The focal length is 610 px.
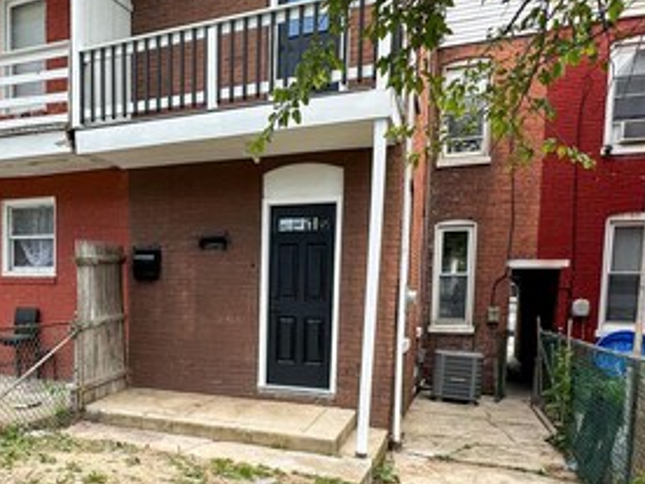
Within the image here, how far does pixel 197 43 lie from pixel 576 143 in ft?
25.2

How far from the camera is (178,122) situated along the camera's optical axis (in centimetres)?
633

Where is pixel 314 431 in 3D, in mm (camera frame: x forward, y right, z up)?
(5847, -104, -1827)

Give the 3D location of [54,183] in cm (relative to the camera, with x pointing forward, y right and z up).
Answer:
(786, -362, 82)

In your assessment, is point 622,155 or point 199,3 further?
point 622,155

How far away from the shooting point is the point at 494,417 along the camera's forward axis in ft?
30.8

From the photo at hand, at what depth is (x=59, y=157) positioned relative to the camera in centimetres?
691

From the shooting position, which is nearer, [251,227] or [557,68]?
[557,68]

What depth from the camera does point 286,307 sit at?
7.14 m

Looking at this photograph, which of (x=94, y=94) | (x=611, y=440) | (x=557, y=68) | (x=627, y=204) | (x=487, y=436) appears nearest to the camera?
(x=557, y=68)

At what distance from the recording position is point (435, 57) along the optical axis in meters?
12.1

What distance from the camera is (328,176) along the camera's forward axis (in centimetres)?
714

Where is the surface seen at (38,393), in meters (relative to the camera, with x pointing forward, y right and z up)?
(6.51, -3.34, -1.77)

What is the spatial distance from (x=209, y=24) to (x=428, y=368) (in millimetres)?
7469

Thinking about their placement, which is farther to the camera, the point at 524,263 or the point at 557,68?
the point at 524,263

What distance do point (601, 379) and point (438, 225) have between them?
6284 mm

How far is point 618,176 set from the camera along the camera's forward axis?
1222cm

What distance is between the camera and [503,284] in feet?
39.4

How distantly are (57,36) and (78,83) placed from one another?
189cm

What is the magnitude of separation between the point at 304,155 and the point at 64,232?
335cm

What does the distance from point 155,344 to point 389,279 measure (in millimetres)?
2922

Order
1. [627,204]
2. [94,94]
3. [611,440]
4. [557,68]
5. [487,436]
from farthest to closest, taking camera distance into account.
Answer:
[627,204], [487,436], [94,94], [611,440], [557,68]

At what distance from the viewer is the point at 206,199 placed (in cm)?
741
